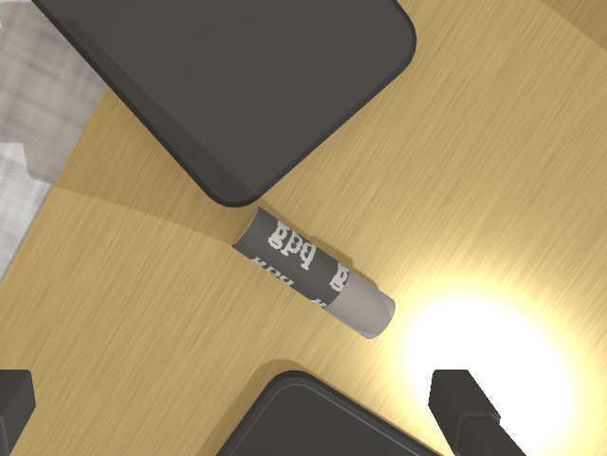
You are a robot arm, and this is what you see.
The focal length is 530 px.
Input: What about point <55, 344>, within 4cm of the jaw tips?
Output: No.
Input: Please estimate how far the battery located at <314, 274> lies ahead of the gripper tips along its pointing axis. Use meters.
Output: Approximately 0.025m.
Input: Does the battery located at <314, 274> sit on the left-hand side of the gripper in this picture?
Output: No.
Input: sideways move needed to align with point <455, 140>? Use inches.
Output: Right by 2.6in.
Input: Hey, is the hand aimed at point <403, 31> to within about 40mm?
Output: No.
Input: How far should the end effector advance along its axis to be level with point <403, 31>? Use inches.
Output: Approximately 1.6in.
